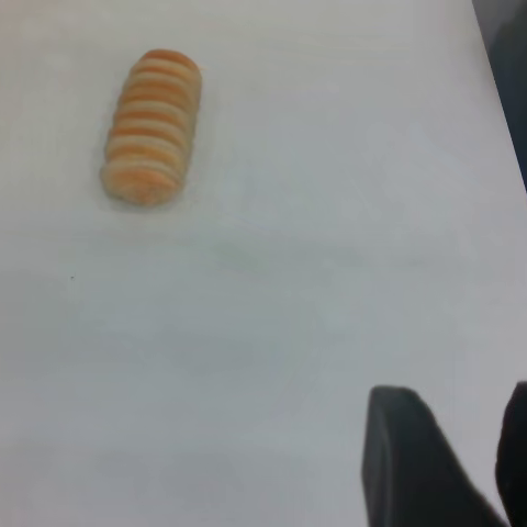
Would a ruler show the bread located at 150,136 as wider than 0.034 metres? yes
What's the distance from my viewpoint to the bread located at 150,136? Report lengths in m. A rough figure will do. 0.49
